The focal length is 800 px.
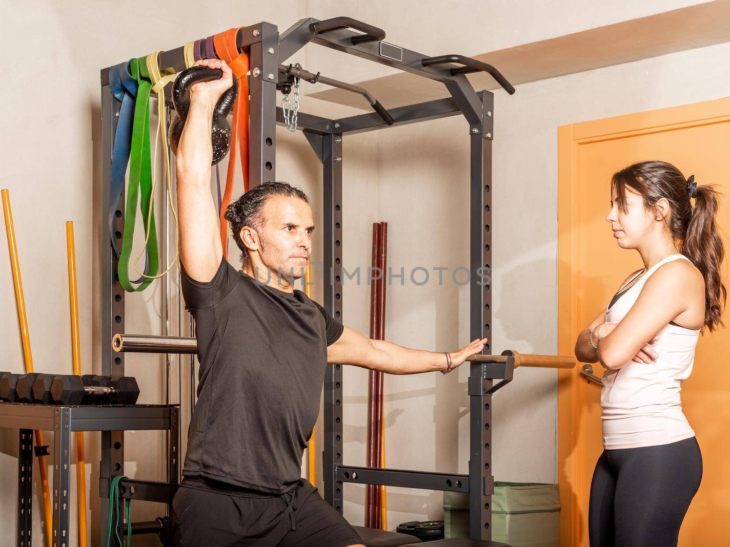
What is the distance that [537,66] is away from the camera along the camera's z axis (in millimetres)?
3662

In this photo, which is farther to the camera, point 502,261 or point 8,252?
point 502,261

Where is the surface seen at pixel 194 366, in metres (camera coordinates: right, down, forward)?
(-0.74, 0.40, 3.48)

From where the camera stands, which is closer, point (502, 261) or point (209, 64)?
point (209, 64)

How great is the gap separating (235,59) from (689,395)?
2257 mm

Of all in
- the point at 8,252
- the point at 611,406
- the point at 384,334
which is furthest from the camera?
the point at 384,334

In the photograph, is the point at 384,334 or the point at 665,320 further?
the point at 384,334

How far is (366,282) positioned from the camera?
4.40 m

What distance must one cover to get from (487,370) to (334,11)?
2145 mm

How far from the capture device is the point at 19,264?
2961mm

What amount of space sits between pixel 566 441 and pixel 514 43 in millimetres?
1797

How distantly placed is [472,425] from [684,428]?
1.12m

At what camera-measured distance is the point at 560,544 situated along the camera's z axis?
359 centimetres

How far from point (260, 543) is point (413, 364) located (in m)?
0.93

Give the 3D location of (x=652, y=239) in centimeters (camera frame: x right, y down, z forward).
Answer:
(85, -10, 236)

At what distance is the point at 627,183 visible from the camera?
7.93 ft

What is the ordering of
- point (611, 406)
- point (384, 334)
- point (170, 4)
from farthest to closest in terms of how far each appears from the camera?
point (384, 334) → point (170, 4) → point (611, 406)

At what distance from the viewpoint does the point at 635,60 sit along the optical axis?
353 cm

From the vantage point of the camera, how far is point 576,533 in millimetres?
3585

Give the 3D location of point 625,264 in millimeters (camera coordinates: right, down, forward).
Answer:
(1161, -42, 3544)

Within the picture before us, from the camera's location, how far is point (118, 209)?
302 centimetres

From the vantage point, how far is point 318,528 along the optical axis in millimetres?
1935

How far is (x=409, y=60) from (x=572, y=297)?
53.5 inches
